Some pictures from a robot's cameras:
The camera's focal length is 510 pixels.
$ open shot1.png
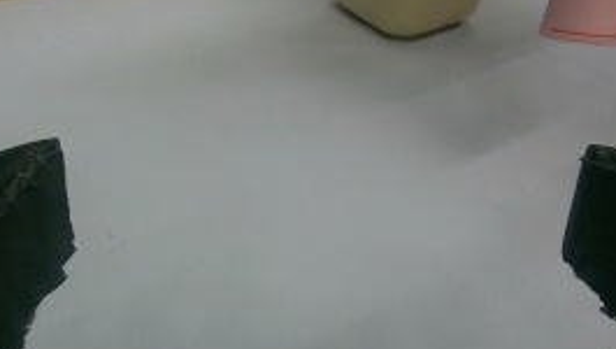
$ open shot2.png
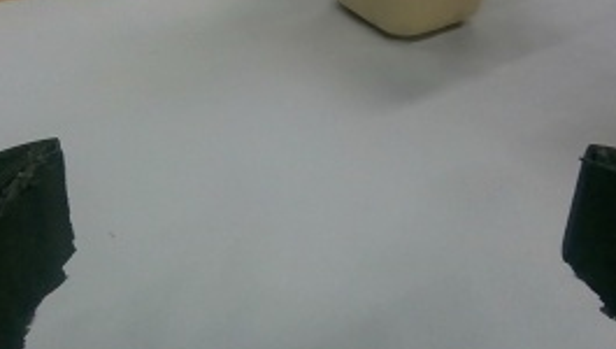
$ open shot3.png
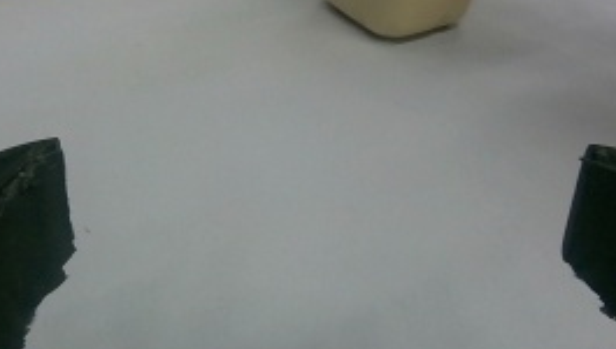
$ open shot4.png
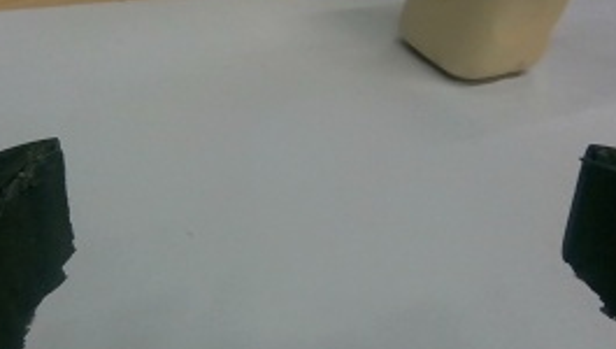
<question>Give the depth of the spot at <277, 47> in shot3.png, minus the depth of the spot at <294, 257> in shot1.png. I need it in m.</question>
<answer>0.108 meters</answer>
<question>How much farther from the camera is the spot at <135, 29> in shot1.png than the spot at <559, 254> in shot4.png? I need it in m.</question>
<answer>0.082 meters</answer>
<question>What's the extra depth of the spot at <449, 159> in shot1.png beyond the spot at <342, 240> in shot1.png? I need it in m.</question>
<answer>0.041 meters</answer>
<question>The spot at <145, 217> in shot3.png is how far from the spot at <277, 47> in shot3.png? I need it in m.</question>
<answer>0.150 meters</answer>
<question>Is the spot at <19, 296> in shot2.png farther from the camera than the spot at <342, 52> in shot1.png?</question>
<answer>nope</answer>
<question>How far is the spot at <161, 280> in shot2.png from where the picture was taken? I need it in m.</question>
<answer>0.187 meters</answer>
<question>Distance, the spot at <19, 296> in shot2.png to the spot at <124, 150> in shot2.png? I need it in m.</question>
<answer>0.171 meters</answer>
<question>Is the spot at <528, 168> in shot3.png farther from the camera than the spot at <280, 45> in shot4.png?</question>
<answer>nope</answer>
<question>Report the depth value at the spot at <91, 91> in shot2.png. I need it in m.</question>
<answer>0.266 meters</answer>
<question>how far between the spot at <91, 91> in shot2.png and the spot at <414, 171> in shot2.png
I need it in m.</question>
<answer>0.176 meters</answer>
